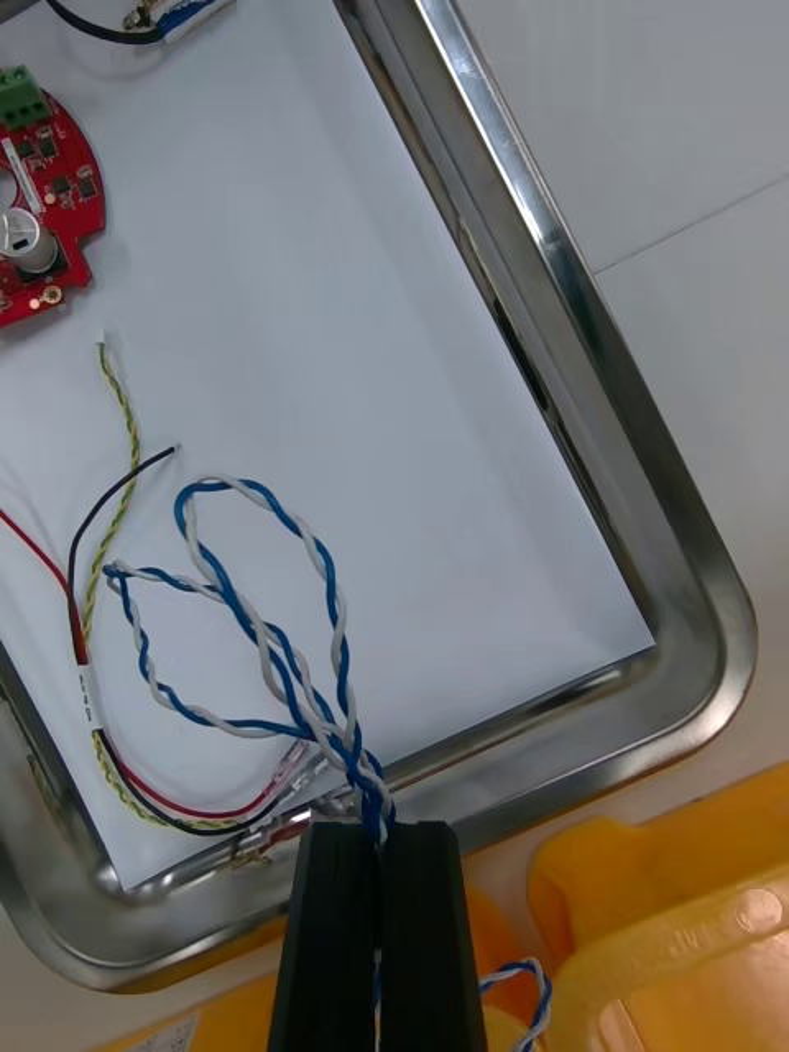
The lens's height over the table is 22.9 centimeters.
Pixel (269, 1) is 0.0 centimeters above the table.
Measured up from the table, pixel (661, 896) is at 4.2 centimeters.
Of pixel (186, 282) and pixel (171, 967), pixel (186, 282) is lower.
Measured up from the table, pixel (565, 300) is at 3.0 centimeters.
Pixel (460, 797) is 2.5 centimeters above the table.
